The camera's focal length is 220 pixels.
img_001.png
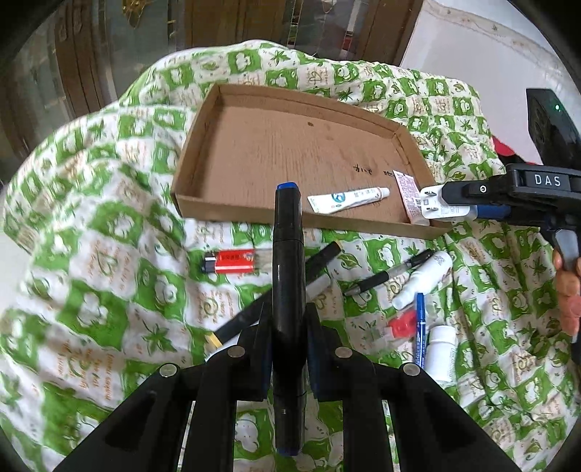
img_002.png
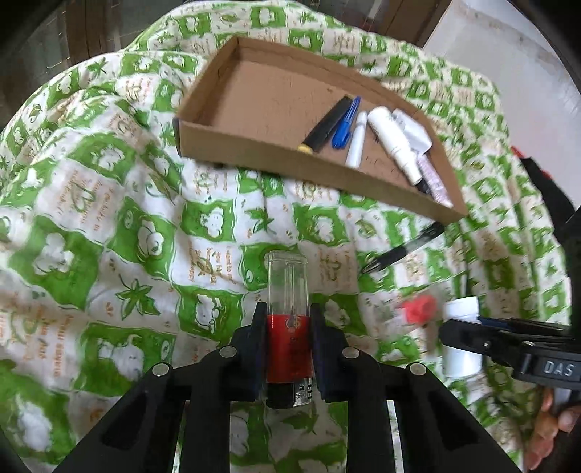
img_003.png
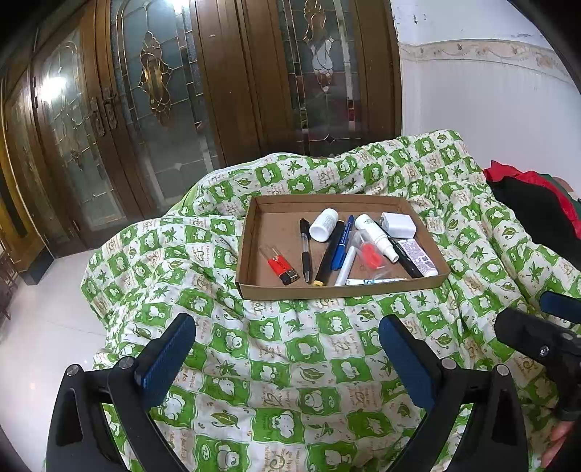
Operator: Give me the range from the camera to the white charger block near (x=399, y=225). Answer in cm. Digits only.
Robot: 35.0
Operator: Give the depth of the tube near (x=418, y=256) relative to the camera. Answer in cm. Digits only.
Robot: 32.1
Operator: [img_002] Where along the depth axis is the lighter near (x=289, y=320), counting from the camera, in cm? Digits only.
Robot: 10.5
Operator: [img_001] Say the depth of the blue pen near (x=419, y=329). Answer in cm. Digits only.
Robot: 17.2
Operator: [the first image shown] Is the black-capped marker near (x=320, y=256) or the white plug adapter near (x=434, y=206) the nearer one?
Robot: white plug adapter
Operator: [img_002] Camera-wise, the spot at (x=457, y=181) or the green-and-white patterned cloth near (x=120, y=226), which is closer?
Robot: green-and-white patterned cloth near (x=120, y=226)
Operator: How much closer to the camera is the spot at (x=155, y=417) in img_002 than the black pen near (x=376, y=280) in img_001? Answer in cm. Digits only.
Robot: 16.6
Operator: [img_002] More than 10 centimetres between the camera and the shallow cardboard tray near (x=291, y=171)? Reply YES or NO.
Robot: YES
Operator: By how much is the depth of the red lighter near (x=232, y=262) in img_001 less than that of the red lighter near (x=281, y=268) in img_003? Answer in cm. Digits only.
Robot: 12.4
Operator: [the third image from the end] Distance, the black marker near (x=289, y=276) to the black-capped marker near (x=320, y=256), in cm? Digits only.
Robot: 10.5
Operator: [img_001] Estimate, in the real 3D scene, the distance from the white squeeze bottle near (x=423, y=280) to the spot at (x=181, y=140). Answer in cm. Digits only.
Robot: 31.4
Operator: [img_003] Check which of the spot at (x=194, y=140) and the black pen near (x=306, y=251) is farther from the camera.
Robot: spot at (x=194, y=140)
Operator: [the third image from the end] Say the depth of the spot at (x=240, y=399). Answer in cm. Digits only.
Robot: 6.3
